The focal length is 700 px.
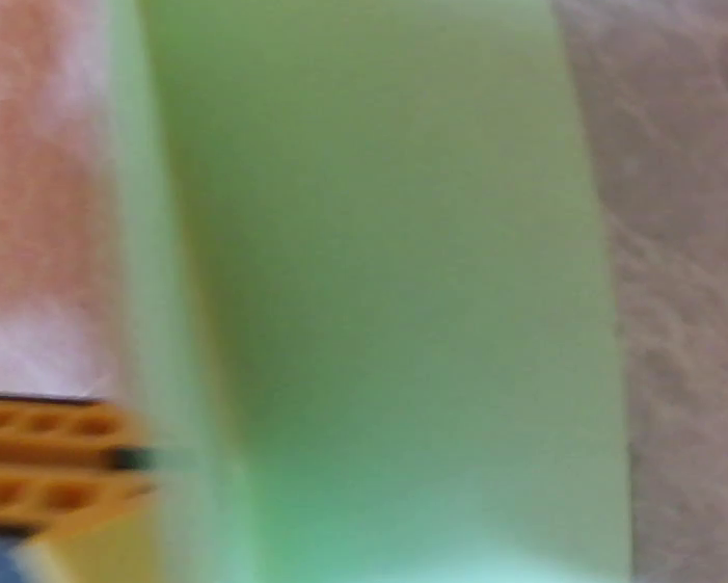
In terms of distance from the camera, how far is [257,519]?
16.5cm

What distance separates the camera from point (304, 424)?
0.470ft

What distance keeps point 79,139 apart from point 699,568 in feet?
0.607

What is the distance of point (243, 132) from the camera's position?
0.445ft

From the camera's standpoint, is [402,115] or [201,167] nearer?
[402,115]

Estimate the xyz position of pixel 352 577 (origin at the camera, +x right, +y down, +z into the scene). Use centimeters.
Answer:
(-0.1, 6.2, 14.3)

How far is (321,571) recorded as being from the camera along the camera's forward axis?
15.0 cm

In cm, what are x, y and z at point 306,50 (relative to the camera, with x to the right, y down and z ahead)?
(-0.9, -4.3, 11.8)

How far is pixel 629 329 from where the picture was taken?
9.0 cm

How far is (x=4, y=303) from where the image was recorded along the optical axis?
0.872ft

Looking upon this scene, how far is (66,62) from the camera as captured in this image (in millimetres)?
182

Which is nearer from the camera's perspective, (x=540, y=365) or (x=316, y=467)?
(x=540, y=365)

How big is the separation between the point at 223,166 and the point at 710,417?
10.5 centimetres

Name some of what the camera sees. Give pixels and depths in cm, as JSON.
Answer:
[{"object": "paper", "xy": [370, 233], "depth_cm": 11.9}]

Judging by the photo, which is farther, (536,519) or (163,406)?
(163,406)

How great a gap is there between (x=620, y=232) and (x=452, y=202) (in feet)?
0.092

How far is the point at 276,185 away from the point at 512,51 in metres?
0.057

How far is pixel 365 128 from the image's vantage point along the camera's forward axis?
0.114 m
